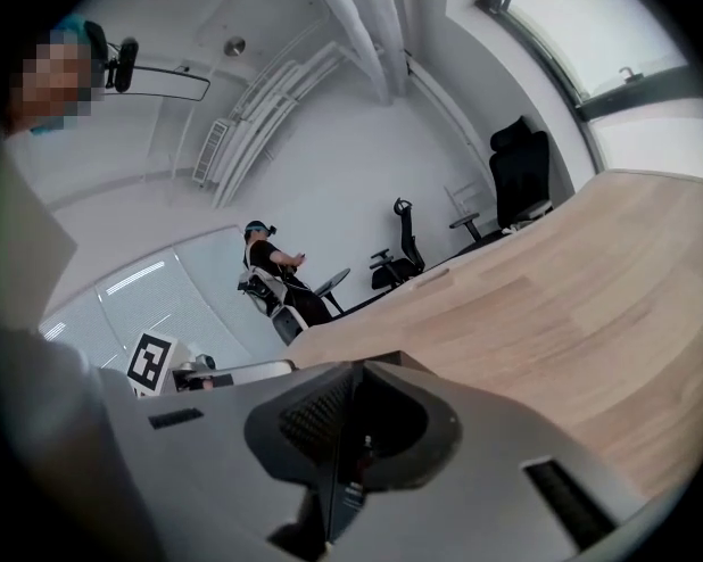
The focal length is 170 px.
[request] Do you see a person anywhere? Return a boolean.
[reply] True
[request] Say how far the spot at (204, 225) is from the spot at (308, 297). Report lengths in m.
[reply] 2.10
